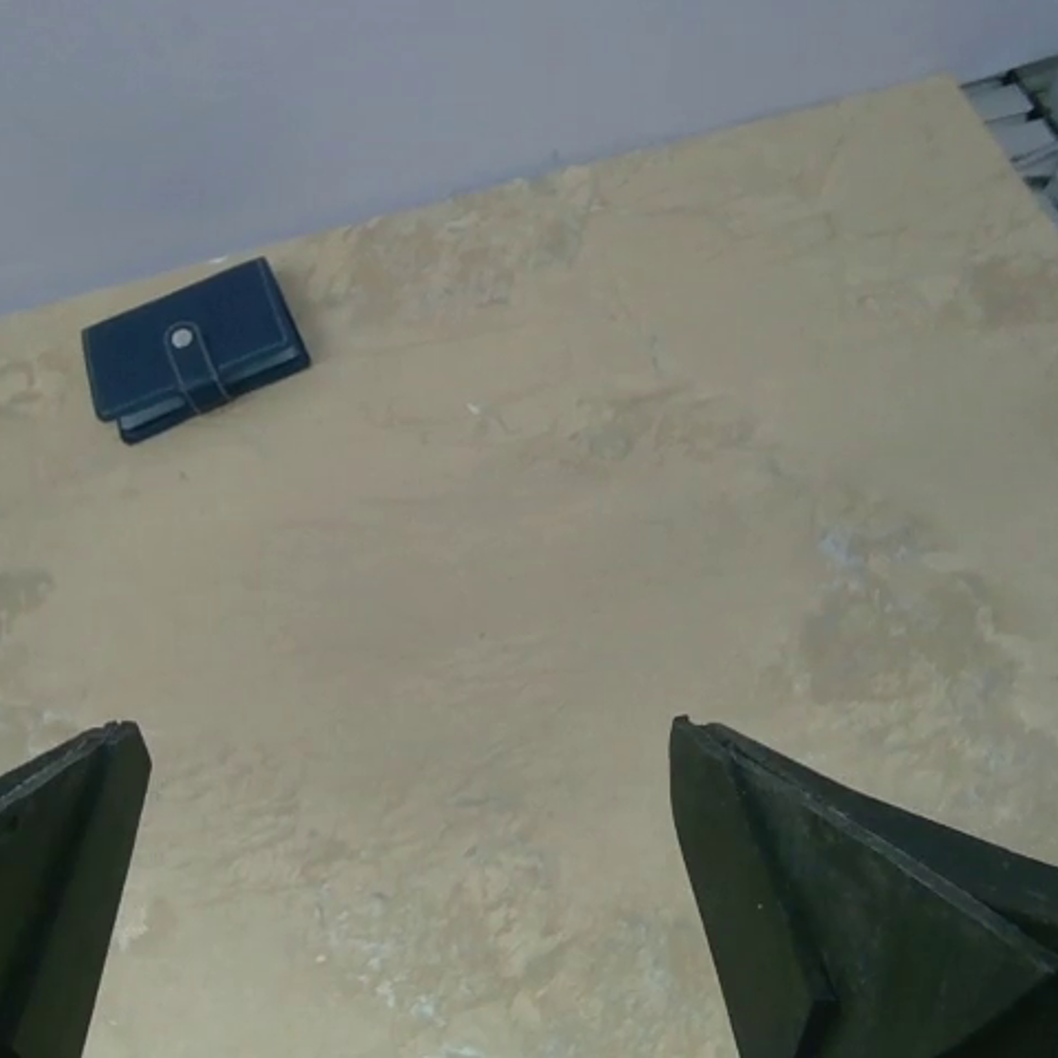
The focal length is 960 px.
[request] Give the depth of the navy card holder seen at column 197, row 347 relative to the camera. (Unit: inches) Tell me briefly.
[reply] About 18.7 inches from the camera.
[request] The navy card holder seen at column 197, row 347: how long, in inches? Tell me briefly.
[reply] 4.2 inches, roughly.
